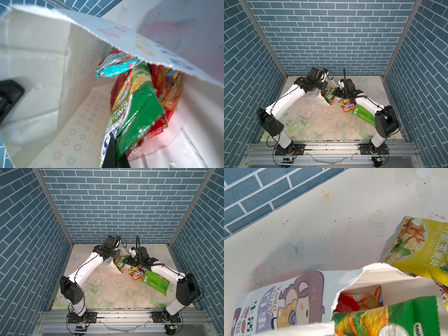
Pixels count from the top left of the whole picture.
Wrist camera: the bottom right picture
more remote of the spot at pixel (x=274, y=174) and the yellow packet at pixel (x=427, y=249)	the spot at pixel (x=274, y=174)
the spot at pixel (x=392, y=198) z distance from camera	47.2 centimetres
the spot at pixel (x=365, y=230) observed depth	43.8 centimetres
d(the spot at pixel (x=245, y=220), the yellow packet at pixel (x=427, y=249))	42.5 centimetres
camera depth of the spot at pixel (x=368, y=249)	41.9 centimetres
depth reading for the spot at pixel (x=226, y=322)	36.3 centimetres
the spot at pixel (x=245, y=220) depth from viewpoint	48.1 centimetres
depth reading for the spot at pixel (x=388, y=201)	46.9 centimetres
